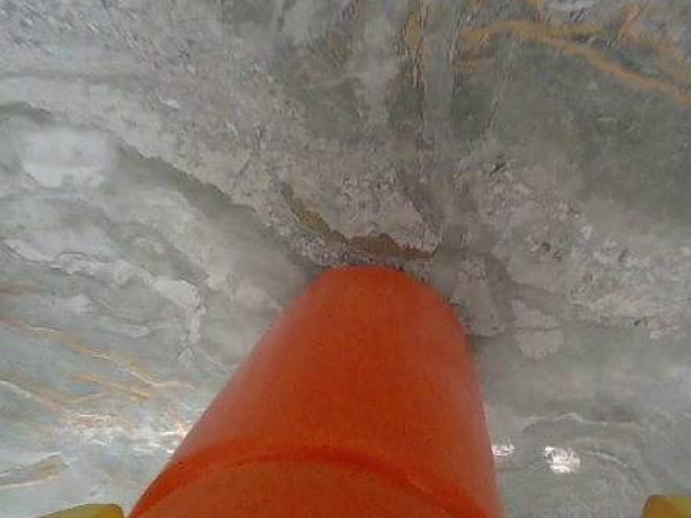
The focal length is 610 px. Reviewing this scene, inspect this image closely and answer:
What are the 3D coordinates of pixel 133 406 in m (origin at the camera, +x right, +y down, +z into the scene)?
(-0.058, 0.041, 0.169)

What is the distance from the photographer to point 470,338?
0.505 feet

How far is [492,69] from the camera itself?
14.0 centimetres

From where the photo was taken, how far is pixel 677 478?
155 millimetres

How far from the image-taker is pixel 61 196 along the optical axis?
15.9 centimetres

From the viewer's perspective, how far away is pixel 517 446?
0.519ft

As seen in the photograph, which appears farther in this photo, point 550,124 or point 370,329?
point 550,124

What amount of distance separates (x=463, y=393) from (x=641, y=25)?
9.2 cm

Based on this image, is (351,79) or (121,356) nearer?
(351,79)

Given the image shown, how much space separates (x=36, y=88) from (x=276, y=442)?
123 mm

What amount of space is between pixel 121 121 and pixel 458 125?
0.081 metres

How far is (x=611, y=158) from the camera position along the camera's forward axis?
141 mm

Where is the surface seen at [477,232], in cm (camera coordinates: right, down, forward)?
(3.2, -0.6, 14.8)

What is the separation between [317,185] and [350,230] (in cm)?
1.4

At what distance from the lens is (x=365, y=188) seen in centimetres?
14.9

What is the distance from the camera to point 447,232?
0.489 feet

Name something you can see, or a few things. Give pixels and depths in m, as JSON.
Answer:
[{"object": "bottle", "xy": [347, 456], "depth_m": 0.070}]
